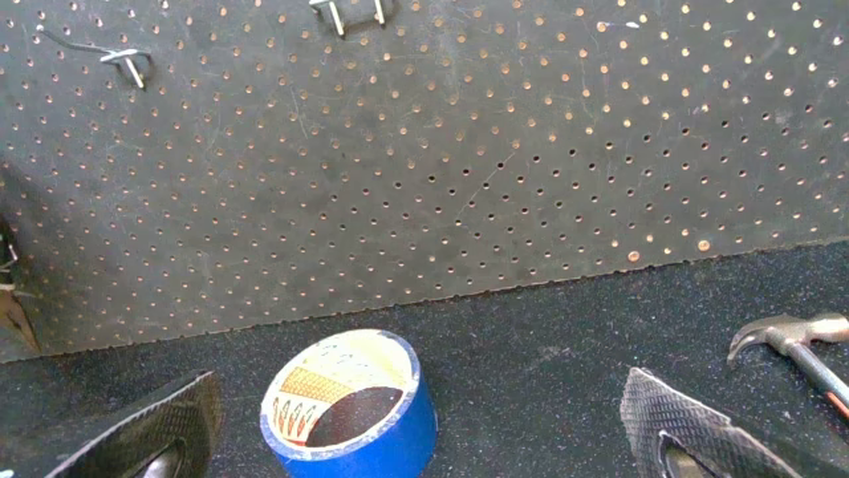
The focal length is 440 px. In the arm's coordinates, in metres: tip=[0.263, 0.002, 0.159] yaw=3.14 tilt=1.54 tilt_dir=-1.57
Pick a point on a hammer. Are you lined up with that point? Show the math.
Hammer: at (776, 335)
Where the gripper would land, going straight down: below the image
Error right in the image ≈ 0.178 m
Error up in the image ≈ 0.121 m
Image right, in the arm's axes = (cos(yaw), sin(yaw)) = (cos(3.14), sin(3.14)) = (-1.000, 0.002)
Image up, in the arm's axes = (-sin(yaw), cos(yaw)) = (-0.002, -1.000)
Move = error right × image right + error up × image up = 0.178 × (-1.000, 0.002) + 0.121 × (-0.002, -1.000) = (-0.178, -0.121) m
Target = tip + move = (0.263, 0.002) + (-0.178, -0.121) = (0.085, -0.119) m
Length of the move = √((-0.178)² + (-0.121)²) = 0.215 m
Lined up (within 0.02 m)? 0.215 ≥ 0.02, so no
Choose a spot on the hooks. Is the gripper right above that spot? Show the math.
Hooks: at (334, 19)
Where the gripper would land, going straight down: below the image
Error right in the image ≈ -0.047 m
Error up in the image ≈ 0.249 m
Image right, in the arm's axes = (cos(yaw), sin(yaw)) = (cos(3.14), sin(3.14)) = (-1.000, 0.002)
Image up, in the arm's axes = (-sin(yaw), cos(yaw)) = (-0.002, -1.000)
Move = error right × image right + error up × image up = -0.047 × (-1.000, 0.002) + 0.249 × (-0.002, -1.000) = (0.047, -0.249) m
Target = tip + move = (0.263, 0.002) + (0.047, -0.249) = (0.310, -0.247) m
Length of the move = √(0.047² + (-0.249)²) = 0.253 m
Lined up (within 0.02 m)? 0.253 ≥ 0.02, so no
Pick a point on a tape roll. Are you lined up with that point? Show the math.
Tape roll: at (391, 445)
Where the gripper would land, going straight down: below the image
Error right in the image ≈ -0.044 m
Error up in the image ≈ 0.071 m
Image right, in the arm's axes = (cos(yaw), sin(yaw)) = (cos(3.14), sin(3.14)) = (-1.000, 0.002)
Image up, in the arm's axes = (-sin(yaw), cos(yaw)) = (-0.002, -1.000)
Move = error right × image right + error up × image up = -0.044 × (-1.000, 0.002) + 0.071 × (-0.002, -1.000) = (0.044, -0.071) m
Target = tip + move = (0.263, 0.002) + (0.044, -0.071) = (0.307, -0.069) m
Length of the move = √(0.044² + (-0.071)²) = 0.084 m
Lined up (within 0.02 m)? 0.084 ≥ 0.02, so no
